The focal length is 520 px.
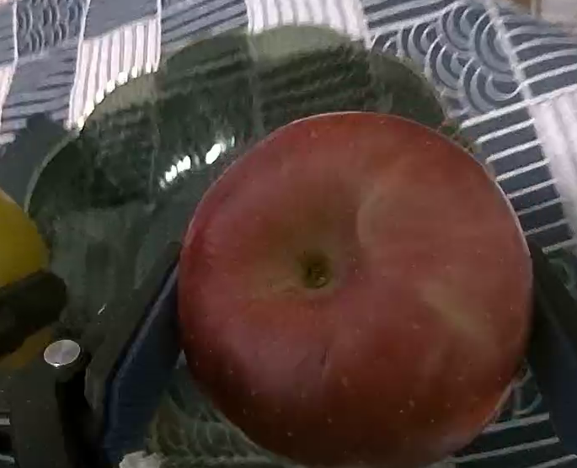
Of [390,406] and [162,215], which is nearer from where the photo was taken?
[390,406]

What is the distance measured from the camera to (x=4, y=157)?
1.109 feet

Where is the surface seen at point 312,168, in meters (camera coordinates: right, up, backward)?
(0.004, 0.011, -0.090)

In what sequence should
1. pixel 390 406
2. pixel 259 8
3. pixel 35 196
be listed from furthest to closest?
pixel 259 8
pixel 35 196
pixel 390 406

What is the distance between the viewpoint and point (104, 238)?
29.5cm

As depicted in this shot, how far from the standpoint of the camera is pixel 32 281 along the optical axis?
0.504 feet

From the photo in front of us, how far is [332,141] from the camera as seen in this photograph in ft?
0.30

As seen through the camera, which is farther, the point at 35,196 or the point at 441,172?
the point at 35,196

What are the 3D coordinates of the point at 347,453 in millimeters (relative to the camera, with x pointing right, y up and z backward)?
(9, -37, -82)

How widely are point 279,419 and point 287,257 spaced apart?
0.03 metres

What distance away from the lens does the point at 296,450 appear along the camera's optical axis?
0.09 metres

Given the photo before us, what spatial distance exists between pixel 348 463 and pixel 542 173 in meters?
0.18

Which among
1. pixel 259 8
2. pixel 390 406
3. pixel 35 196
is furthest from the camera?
pixel 259 8

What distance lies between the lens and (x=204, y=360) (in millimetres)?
93

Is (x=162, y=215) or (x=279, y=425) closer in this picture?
(x=279, y=425)

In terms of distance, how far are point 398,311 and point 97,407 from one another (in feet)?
0.16

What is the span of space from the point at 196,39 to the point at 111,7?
0.317 ft

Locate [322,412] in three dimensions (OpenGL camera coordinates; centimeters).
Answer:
(0.5, -2.9, -8.0)

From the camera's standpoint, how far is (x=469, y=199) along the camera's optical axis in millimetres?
84

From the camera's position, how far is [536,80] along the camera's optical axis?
0.745 ft

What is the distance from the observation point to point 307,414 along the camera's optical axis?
3.18 inches

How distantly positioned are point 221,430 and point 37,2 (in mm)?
369

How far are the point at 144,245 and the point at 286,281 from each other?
216 millimetres
